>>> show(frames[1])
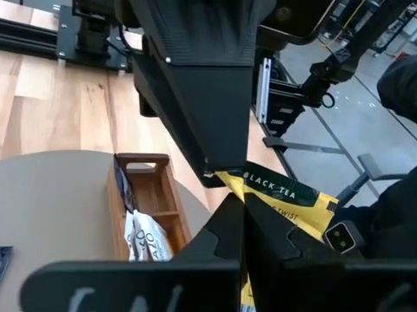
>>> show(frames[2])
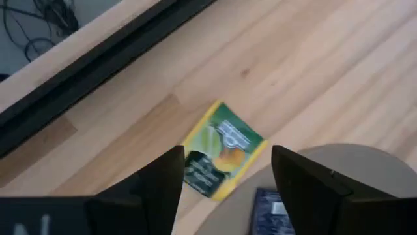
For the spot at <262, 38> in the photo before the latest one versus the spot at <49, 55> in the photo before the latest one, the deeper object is the spot at <49, 55> in the photo before the latest one.
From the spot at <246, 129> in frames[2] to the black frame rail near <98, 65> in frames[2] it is 0.128 m.
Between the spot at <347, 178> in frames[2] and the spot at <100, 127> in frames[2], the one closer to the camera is the spot at <347, 178> in frames[2].
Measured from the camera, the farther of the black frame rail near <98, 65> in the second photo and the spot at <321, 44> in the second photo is the spot at <321, 44> in the second photo.
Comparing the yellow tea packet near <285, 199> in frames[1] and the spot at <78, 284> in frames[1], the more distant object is the yellow tea packet near <285, 199> in frames[1].
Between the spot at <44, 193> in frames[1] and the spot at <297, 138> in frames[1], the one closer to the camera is the spot at <44, 193> in frames[1].
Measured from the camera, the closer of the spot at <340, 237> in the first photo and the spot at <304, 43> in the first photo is the spot at <304, 43> in the first photo.
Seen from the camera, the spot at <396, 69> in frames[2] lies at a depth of 0.230 m.
